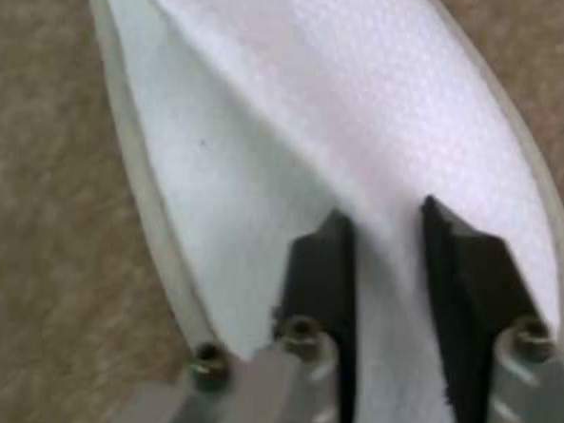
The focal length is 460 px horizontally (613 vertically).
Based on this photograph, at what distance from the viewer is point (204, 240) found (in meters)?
0.14

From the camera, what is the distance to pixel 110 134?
0.516 ft

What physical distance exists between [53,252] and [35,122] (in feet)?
0.12

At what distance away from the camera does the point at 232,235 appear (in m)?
0.14

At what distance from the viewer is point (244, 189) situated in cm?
13.8

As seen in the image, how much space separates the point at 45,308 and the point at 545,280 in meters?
0.14

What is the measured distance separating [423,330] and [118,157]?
0.10 meters

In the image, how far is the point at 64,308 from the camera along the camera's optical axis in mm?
139

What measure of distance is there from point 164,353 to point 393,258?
66 mm

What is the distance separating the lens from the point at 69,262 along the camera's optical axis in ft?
0.47

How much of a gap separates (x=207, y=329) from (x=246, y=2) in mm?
75

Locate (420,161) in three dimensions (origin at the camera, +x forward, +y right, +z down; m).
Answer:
(0.134, 0.041, -0.011)

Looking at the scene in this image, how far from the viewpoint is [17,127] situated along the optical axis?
160mm

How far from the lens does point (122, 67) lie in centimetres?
16.1

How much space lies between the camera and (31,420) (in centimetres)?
13.0

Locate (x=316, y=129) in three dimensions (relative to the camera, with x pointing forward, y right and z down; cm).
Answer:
(13.1, 1.0, -1.7)

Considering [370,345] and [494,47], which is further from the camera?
[494,47]

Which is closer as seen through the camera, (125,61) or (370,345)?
(370,345)

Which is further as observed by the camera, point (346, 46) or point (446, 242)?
point (346, 46)

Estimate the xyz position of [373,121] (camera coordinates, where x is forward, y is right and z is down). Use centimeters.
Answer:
(13.8, 2.7, -2.0)

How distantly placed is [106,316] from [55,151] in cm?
4.5
